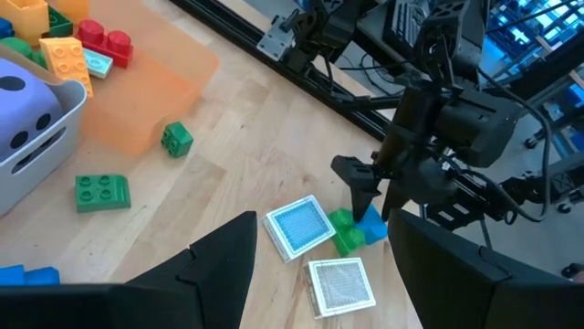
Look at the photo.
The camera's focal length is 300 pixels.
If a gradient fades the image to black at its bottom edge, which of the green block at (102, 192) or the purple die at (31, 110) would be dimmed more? the green block
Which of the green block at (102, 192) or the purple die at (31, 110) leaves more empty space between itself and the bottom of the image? the purple die
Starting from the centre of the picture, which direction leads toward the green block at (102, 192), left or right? left
